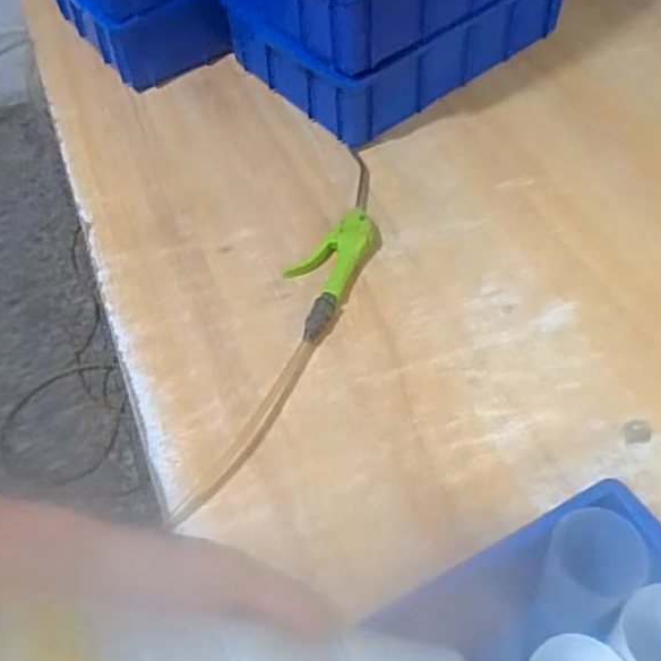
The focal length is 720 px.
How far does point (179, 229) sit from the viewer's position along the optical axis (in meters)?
0.805

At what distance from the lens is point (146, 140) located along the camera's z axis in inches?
35.78

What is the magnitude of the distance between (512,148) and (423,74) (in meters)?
0.138

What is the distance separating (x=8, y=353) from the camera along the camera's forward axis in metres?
1.656

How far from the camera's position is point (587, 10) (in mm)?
1030

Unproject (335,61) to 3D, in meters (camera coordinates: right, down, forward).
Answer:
(0.006, -0.295, 0.788)

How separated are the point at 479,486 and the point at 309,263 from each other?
0.291 metres

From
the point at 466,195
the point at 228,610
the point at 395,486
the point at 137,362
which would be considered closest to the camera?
the point at 228,610

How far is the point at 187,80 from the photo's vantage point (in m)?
0.968

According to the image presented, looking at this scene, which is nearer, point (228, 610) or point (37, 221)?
point (228, 610)

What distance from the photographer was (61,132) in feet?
3.095

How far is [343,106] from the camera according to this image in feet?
2.761

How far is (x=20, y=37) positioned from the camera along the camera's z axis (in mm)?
1977

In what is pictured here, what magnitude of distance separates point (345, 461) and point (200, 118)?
1.693 feet

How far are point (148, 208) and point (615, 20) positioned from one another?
2.329ft

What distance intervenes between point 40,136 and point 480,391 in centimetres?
176.9

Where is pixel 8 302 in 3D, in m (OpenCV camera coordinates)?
(-0.758, -0.065, 1.708)

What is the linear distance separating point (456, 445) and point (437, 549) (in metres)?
0.095

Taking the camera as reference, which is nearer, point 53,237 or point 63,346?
point 63,346

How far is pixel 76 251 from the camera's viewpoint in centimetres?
175.9

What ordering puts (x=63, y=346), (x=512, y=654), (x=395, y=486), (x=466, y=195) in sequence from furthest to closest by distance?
(x=63, y=346) > (x=466, y=195) > (x=395, y=486) > (x=512, y=654)

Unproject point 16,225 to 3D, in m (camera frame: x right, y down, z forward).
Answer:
(-0.806, -0.269, 1.858)

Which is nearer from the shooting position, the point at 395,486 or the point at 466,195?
the point at 395,486
